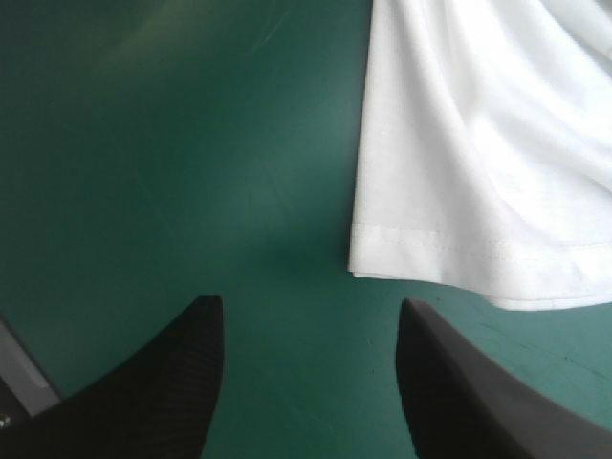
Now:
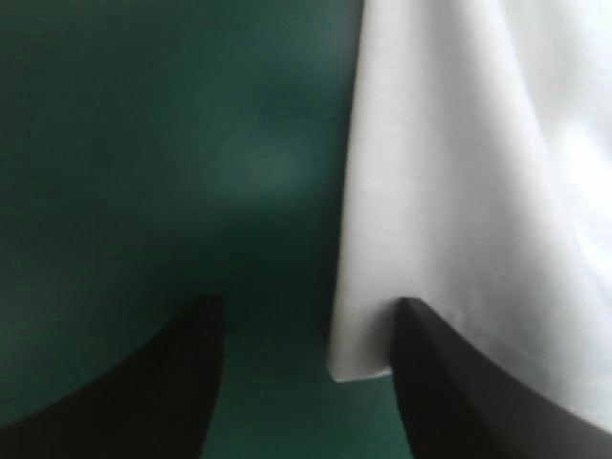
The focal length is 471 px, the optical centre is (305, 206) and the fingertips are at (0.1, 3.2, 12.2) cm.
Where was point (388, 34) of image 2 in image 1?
[381, 75]
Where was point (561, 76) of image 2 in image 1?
[473, 93]
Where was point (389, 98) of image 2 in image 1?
[382, 110]
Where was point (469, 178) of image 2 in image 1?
[429, 149]
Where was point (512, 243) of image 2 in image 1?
[453, 174]
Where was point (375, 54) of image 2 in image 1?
[374, 86]
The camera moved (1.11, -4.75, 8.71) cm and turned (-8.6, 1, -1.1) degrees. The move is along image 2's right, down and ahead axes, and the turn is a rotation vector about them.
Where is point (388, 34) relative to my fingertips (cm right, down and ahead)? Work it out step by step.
Match in image 1: (381, 75)
Lens distortion: small
With the camera's turn undone = (381, 75) rotated by (8.6, -1, 1.1) degrees = (380, -3)
Shift in y = -3 - 34 = -37 px
Pixels from centre = -3 - 206 = -209 px
Depth = (focal length * move down - pixels from centre * move ahead) / shift = (471 * (-4.75) - (-209) * 8.71) / (-37) = (-2237.25 - (-1820.39)) / (-37) = -416.86 / (-37) = 11.3 cm
Right of the camera = (x - centre x) * depth / focal length = (388 - 305) * 11.3 / 471 = 2.0 cm
Down from the camera = (y - centre y) * depth / focal length = (34 - 206) * 11.3 / 471 = -4.1 cm
From the fingertips = (right, down, depth) - fingertips = (2.0, -4.1, 11.3) - (0.1, 3.2, 12.2) = (1.9, -7.3, -0.9) cm
Between the fingers? no
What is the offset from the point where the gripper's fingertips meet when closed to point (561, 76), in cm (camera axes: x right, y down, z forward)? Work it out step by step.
Match in image 1: (473, 93)
Lens distortion: small
With the camera's turn undone = (473, 93) rotated by (8.6, -1, 1.1) degrees = (475, 19)
Shift in x = 475 - 561 = -86 px
Pixels from centre = 475 - 305 = 170 px
Depth = (focal length * move right - pixels from centre * move ahead) / shift = (471 * 1.11 - 170 * 8.71) / (-86) = (522.81 - 1480.7) / (-86) = -957.89 / (-86) = 11.1 cm
Right of the camera = (x - centre x) * depth / focal length = (561 - 305) * 11.1 / 471 = 6.0 cm
Down from the camera = (y - centre y) * depth / focal length = (76 - 206) * 11.1 / 471 = -3.1 cm
From the fingertips = (right, down, depth) - fingertips = (6.0, -3.1, 11.1) - (0.1, 3.2, 12.2) = (5.9, -6.3, -1.1) cm
Between the fingers? no
